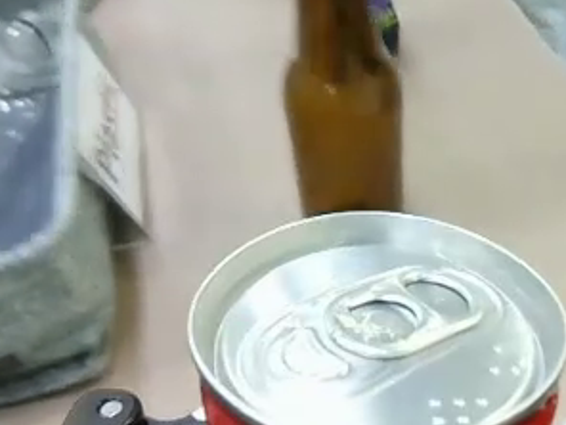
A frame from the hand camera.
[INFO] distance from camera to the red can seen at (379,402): 3.5 inches.
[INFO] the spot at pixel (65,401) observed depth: 13.1 inches.
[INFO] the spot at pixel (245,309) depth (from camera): 4.3 inches.
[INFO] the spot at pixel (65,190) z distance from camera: 11.6 inches.
